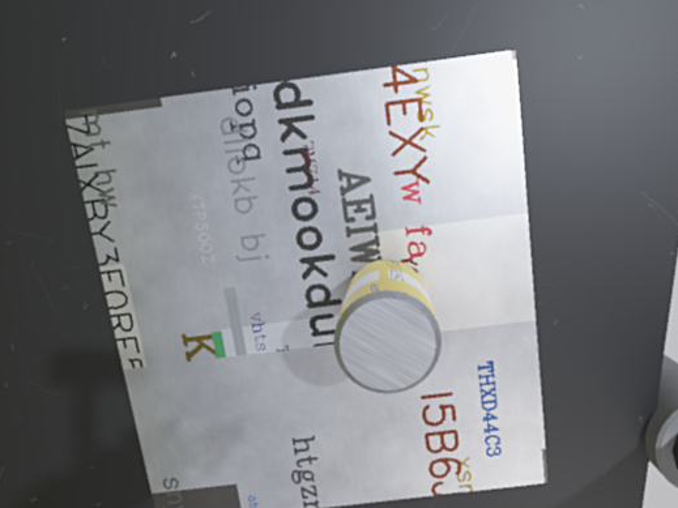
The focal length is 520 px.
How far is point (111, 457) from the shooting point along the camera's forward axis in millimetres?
474

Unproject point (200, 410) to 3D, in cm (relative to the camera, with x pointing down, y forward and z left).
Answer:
(13.7, 45.9, 11.9)

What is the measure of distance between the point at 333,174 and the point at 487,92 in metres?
0.14

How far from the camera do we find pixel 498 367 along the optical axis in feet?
1.41

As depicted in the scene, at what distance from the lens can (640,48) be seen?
1.253 feet

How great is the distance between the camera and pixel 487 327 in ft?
1.39

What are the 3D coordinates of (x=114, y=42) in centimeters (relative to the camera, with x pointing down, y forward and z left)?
(-16.2, 41.8, 17.0)

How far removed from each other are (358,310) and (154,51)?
26.6 centimetres

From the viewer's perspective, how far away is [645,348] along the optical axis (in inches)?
16.36

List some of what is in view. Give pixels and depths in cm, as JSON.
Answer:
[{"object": "can", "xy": [387, 329], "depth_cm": 30.7}]

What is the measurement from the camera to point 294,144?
1.366 feet

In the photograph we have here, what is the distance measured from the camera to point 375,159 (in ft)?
1.35

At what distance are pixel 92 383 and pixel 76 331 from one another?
0.157 ft

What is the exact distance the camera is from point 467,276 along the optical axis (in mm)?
420
